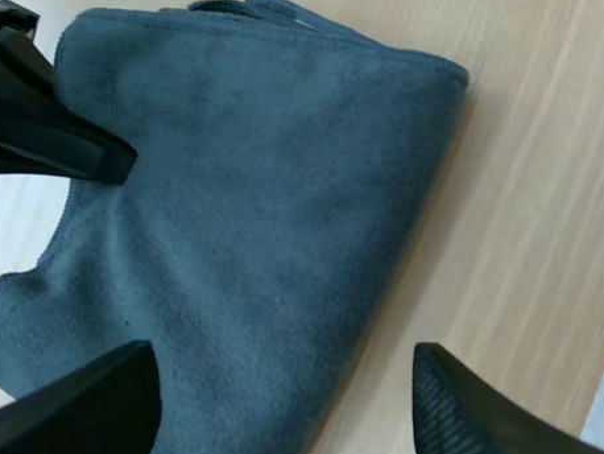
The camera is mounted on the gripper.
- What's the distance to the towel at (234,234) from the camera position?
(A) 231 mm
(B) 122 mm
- A
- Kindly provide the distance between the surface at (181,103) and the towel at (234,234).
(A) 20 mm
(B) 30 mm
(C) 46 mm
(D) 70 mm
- D
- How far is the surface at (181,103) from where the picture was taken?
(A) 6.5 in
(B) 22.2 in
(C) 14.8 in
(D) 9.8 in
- D
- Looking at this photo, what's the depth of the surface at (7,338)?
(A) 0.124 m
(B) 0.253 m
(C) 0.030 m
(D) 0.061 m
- B
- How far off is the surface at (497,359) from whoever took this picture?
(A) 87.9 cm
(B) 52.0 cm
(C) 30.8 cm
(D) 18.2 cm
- D
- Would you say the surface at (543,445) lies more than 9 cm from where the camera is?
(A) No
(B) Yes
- A
